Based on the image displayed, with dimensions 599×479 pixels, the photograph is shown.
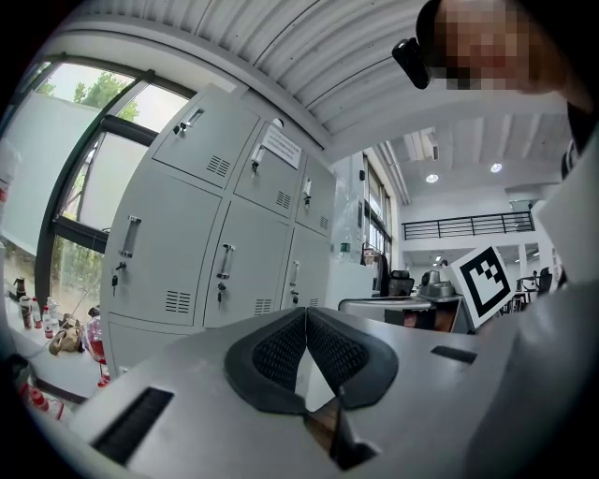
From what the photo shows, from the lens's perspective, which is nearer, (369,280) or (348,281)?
(348,281)

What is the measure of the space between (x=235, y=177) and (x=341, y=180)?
86.8cm

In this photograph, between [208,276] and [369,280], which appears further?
[369,280]

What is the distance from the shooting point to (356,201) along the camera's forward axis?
4.093 ft

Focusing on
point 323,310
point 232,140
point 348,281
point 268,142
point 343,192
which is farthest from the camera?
point 343,192

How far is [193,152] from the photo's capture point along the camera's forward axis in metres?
0.350

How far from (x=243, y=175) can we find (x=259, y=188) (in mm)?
78

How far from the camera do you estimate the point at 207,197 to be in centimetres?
38.9

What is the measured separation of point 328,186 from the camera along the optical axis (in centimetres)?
85.6

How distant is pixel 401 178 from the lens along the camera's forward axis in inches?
184.25

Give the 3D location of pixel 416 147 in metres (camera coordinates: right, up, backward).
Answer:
(3.913, 3.110, -3.476)

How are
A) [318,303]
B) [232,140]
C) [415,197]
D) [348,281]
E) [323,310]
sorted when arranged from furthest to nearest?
[415,197], [348,281], [318,303], [232,140], [323,310]

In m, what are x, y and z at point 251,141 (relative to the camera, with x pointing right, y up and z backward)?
(-0.205, 0.402, -0.498)

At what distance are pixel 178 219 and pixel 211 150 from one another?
26.3cm

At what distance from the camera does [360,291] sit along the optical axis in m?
0.893

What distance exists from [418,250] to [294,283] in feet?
22.048

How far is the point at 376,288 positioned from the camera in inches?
82.81

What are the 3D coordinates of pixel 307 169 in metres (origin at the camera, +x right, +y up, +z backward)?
(0.034, 0.379, -0.726)

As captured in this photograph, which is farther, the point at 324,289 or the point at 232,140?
the point at 324,289

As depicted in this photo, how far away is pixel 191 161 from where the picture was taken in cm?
34.9

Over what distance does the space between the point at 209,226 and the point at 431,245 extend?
7323 mm

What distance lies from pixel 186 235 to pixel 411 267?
7729 mm

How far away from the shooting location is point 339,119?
1.352m
